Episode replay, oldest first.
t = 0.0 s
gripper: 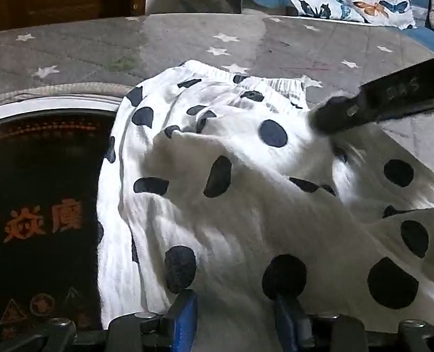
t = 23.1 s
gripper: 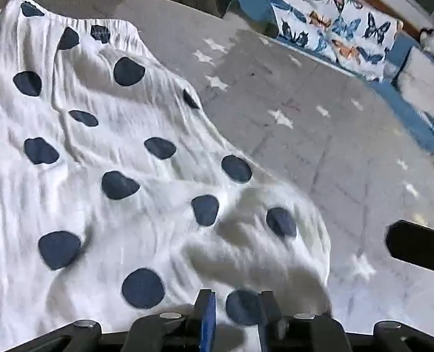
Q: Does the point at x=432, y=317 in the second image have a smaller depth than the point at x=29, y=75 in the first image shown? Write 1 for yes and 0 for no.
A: 1
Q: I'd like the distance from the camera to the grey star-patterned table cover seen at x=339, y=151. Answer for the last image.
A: 39.6cm.
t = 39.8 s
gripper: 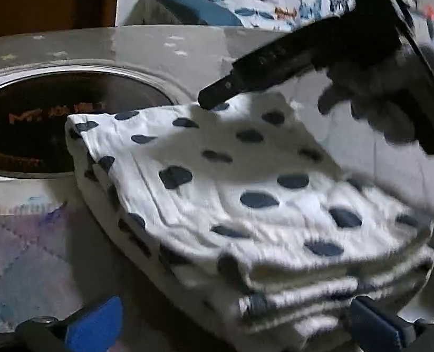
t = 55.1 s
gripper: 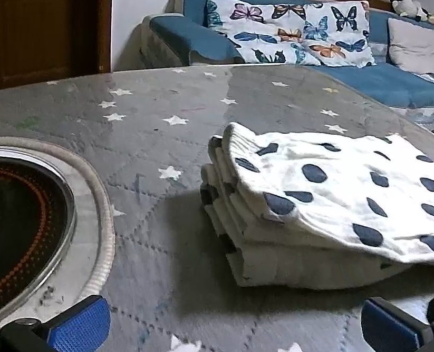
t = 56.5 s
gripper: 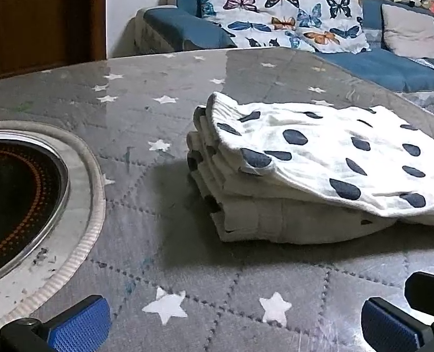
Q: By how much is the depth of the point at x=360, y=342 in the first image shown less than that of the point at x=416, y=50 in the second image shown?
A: 240.4cm.
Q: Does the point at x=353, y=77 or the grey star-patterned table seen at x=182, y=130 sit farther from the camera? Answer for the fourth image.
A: The point at x=353, y=77.
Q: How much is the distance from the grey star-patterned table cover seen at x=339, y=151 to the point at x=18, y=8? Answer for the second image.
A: 32.6cm.
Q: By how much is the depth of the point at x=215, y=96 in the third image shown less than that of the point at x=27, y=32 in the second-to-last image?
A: 173.2cm.
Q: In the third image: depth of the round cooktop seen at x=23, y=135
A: 32.2cm.
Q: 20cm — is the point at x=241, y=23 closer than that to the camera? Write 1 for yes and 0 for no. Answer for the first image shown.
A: 0
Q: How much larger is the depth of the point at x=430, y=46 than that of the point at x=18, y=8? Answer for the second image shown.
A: 243.8cm.
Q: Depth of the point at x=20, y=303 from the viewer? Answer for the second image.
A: 13.2cm.
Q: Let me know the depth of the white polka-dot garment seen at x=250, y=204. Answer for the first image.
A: 18.1cm.
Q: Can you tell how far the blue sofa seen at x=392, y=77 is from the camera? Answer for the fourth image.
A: 219.6cm.
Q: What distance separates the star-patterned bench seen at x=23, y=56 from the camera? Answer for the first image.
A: 35.0cm.
